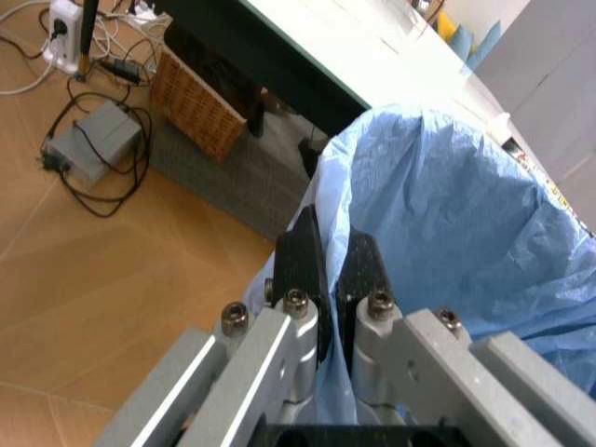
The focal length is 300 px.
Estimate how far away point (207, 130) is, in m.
1.011
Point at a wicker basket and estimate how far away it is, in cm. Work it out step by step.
Pixel: (191, 104)
Opposite edges: (174, 123), (209, 86)
Span in pixels = sqrt((209 - 174)^2 + (123 - 86)^2) = 51 px
True span: about 17.1 cm
Depth = focal length * true span / span in pixels = 300 * 17.1 / 51 = 100.6 cm
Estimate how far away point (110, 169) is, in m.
0.939
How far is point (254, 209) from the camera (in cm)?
111.2
